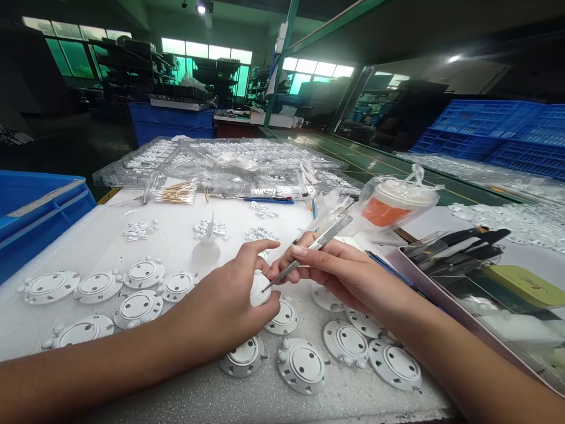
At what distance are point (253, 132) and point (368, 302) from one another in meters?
1.921

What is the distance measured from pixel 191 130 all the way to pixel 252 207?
1517 mm

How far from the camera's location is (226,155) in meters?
0.459

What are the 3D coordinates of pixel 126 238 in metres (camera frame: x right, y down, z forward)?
(-0.224, 0.052, 0.224)

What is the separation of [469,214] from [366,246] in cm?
39.4

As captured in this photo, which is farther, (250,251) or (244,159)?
(244,159)

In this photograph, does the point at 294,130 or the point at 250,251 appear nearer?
the point at 250,251

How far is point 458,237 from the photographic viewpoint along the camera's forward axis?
31.8 cm

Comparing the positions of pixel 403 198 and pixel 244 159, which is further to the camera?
pixel 244 159

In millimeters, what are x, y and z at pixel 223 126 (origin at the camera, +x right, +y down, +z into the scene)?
(-542, -1035, 1584)

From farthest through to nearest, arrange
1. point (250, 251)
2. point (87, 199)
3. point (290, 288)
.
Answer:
point (87, 199) > point (290, 288) > point (250, 251)

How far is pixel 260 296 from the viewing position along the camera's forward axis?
6.51 inches

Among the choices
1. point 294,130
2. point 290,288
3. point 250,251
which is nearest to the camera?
point 250,251

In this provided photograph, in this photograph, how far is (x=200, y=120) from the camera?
1.395 m

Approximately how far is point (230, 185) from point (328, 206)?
20.7 cm

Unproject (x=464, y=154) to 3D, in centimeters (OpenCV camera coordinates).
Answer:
(116.8, -51.1, 153.3)

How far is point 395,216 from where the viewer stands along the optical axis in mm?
365

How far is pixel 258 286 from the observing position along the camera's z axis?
0.559 ft

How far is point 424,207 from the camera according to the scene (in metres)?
0.348

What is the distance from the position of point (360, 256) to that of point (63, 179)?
18.17 inches

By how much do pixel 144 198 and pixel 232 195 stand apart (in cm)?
17.7

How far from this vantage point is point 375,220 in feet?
1.250

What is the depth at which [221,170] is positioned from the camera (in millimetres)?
405
